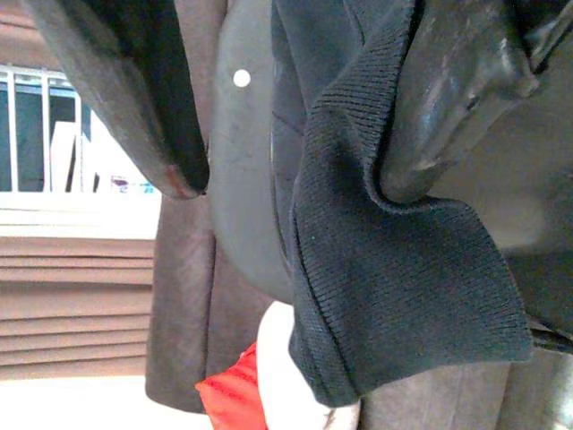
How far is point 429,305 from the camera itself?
10.1 cm

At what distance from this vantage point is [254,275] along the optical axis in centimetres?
44.0

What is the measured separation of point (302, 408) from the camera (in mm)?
584

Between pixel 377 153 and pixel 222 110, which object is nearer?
pixel 377 153

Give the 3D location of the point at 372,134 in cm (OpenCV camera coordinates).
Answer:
(2.0, -2.0, 8.4)

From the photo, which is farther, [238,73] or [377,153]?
[238,73]

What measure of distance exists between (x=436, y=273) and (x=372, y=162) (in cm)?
3.9

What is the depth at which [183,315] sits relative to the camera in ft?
3.34

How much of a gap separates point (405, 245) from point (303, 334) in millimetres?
39

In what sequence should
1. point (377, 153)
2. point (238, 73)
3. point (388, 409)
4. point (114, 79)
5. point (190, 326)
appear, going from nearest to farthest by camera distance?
1. point (114, 79)
2. point (377, 153)
3. point (238, 73)
4. point (388, 409)
5. point (190, 326)

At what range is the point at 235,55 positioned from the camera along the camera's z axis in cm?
44.4

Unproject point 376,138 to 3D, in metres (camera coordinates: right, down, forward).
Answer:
(0.021, -0.019, 0.083)

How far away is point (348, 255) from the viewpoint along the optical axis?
0.10 metres

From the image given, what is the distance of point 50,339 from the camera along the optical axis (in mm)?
1300

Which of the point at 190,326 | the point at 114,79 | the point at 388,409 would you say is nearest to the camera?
the point at 114,79

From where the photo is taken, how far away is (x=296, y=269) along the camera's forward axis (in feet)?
0.35

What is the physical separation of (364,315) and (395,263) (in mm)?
17

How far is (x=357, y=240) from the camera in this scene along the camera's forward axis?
10.2 centimetres

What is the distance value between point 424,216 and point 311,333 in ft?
0.15

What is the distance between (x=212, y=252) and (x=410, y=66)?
37.40 inches

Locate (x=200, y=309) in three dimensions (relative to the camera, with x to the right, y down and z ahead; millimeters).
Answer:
(-243, 252, 1004)

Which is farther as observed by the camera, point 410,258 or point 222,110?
point 222,110
